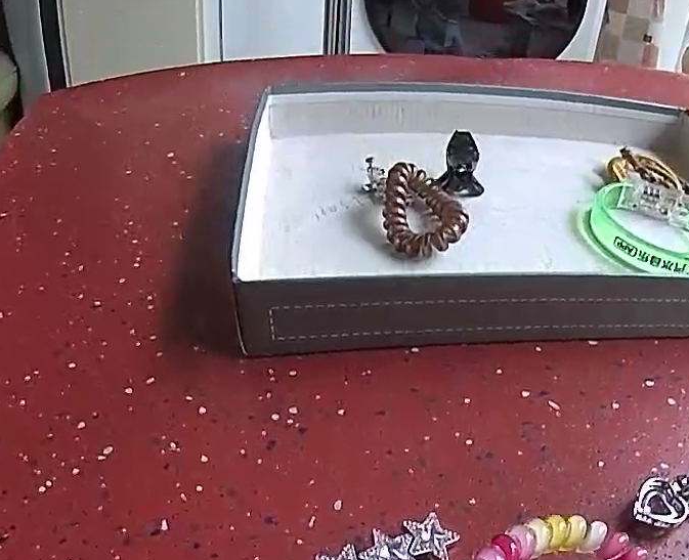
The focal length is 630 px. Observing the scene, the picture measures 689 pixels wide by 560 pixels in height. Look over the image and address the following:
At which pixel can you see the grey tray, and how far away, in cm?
(541, 328), 24.0 cm

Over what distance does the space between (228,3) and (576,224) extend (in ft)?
4.093

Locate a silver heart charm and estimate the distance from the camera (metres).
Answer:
(669, 500), 0.177 metres

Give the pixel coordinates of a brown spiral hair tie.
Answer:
[418, 213]

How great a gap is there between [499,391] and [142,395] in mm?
134

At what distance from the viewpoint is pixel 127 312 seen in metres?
0.269

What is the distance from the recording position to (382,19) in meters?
1.334

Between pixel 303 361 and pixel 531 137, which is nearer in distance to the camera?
pixel 303 361

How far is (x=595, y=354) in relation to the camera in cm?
24.0

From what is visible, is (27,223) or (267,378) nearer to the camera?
(267,378)

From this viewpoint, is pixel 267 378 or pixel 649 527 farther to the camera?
pixel 267 378

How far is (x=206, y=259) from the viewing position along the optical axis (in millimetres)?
298

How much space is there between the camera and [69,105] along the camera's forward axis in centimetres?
50.6

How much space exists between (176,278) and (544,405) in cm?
17.2

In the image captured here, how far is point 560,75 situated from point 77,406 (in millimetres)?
503

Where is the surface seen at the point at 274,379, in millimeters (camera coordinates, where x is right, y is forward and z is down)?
(-26, 232, 36)

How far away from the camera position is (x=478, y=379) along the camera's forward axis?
230mm

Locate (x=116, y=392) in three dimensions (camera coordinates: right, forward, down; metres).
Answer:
(-0.089, 0.231, 0.039)

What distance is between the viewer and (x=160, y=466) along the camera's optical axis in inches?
7.92

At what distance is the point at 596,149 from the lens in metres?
0.402

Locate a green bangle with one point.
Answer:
(653,239)
